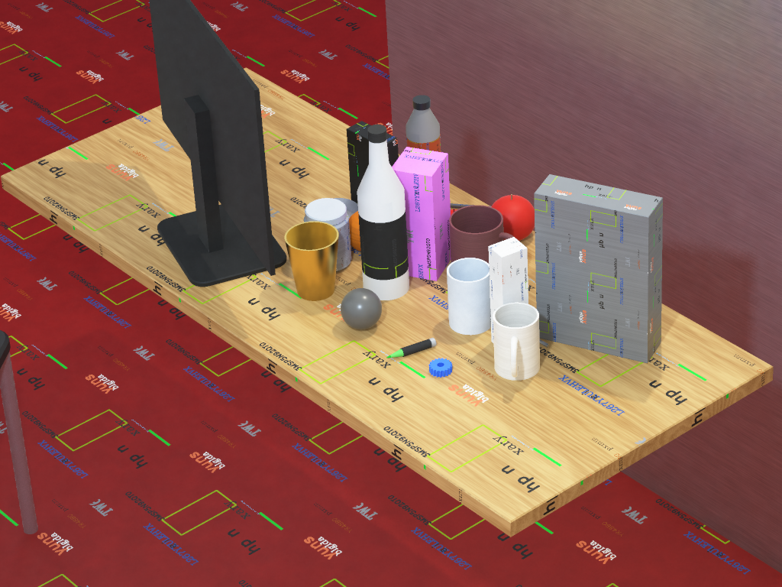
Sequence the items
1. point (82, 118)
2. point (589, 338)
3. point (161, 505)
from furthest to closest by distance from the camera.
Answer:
1. point (82, 118)
2. point (161, 505)
3. point (589, 338)

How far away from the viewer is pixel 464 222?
14.014 ft

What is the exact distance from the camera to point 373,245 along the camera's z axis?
416.5 centimetres

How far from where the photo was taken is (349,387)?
13.217ft

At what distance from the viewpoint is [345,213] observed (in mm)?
4256

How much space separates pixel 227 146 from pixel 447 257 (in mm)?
420

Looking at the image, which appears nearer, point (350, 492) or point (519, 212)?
point (519, 212)

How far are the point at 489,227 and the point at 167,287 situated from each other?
0.541m

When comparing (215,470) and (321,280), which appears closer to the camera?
(321,280)

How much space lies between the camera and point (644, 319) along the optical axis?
399.7 cm

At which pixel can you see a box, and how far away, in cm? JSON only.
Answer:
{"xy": [426, 210], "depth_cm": 418.8}

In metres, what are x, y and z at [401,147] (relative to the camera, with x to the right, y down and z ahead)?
(0.021, -0.294, 5.244)

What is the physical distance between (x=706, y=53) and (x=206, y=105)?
2.823 ft

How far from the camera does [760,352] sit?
4.608 m

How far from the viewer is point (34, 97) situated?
253.85 inches

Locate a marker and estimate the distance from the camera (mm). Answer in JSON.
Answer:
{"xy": [414, 348], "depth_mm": 4086}

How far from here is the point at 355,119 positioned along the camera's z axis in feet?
20.607

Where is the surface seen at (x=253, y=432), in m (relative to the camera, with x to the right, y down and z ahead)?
(-0.278, 0.282, 5.261)

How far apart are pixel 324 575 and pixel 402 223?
975mm
